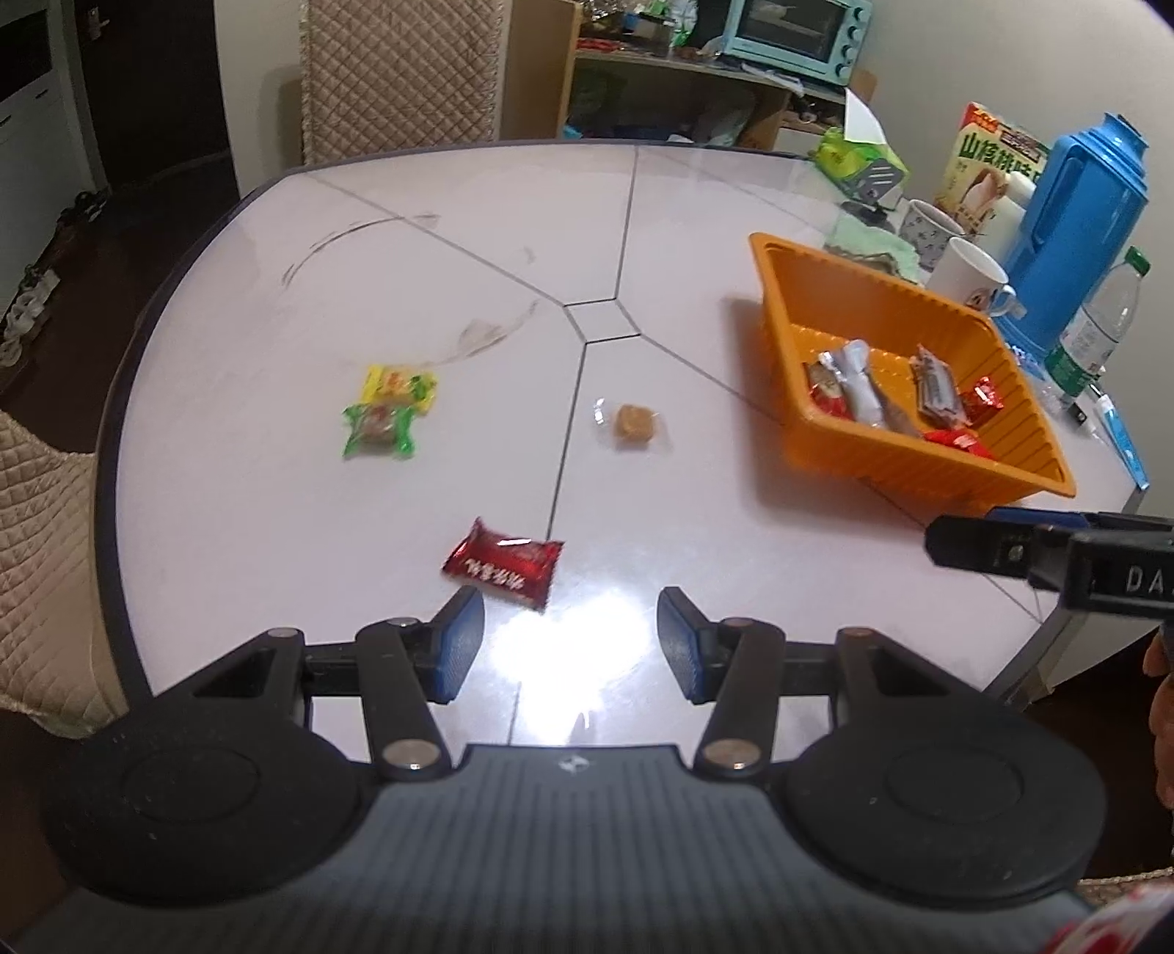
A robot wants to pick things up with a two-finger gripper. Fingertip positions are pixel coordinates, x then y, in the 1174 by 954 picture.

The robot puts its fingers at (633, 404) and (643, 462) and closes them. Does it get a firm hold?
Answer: Yes

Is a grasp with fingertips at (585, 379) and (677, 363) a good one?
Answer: No

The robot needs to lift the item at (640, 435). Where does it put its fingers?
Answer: [[597, 429], [666, 434]]

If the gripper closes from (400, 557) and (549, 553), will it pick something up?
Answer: No

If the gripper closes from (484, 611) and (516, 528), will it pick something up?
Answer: Yes

